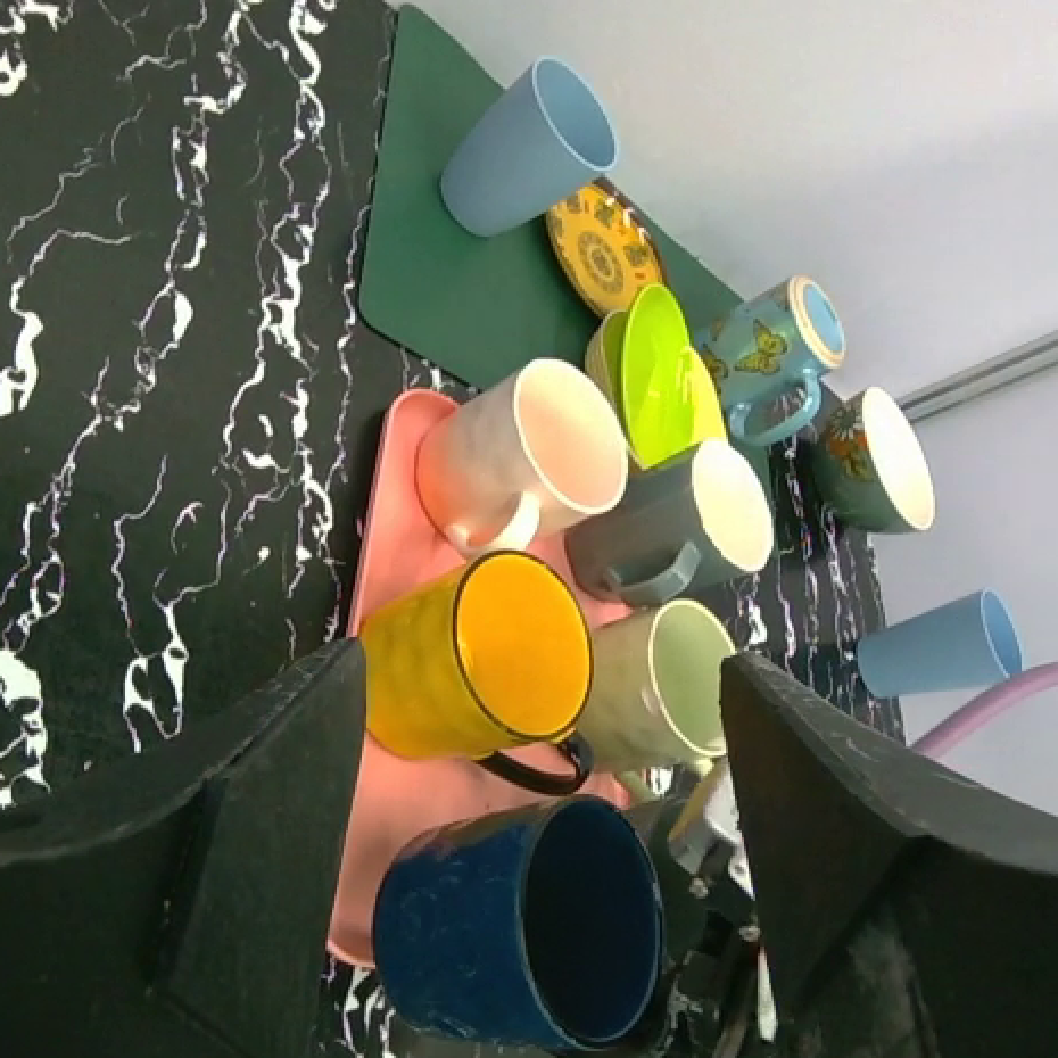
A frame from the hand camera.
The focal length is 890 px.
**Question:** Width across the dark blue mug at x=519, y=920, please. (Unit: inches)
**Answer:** 4.4

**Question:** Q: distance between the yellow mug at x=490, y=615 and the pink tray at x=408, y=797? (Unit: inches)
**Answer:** 3.9

